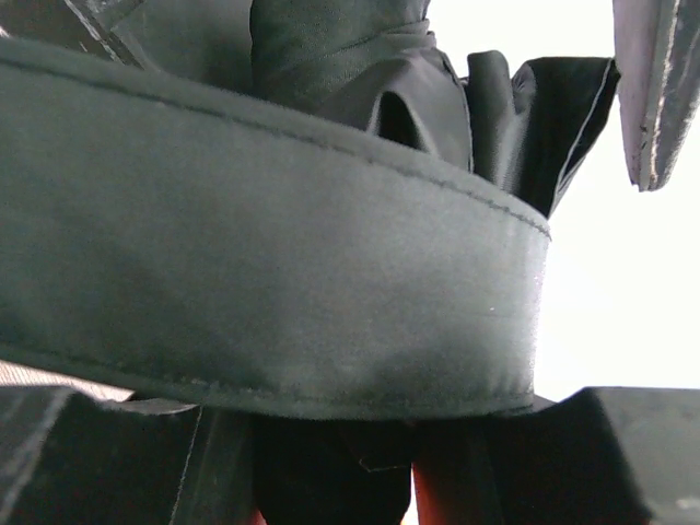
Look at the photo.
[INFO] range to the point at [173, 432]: 0.03 m
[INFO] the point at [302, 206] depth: 0.05 m
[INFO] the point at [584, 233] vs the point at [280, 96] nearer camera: the point at [280, 96]
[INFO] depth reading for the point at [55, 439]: 0.03 m
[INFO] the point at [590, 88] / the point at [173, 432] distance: 0.10 m
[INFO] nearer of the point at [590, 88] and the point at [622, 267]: the point at [590, 88]
